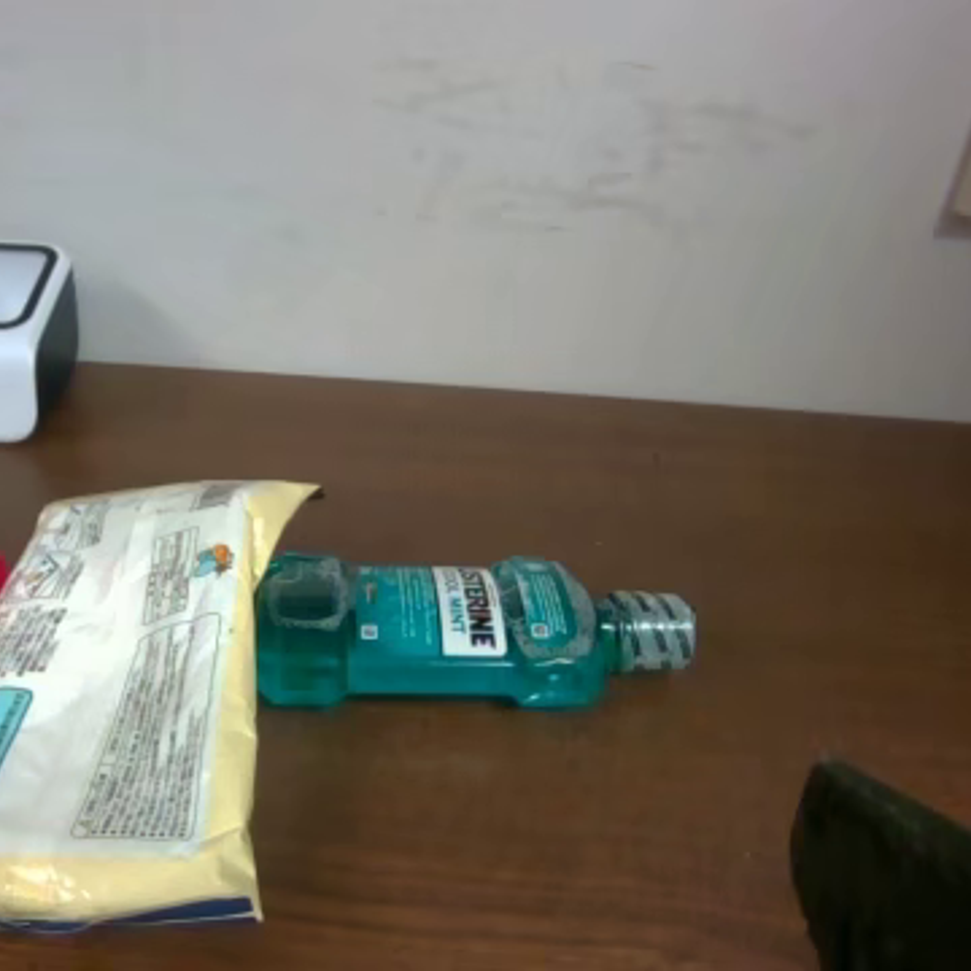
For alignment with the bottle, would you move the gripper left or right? right
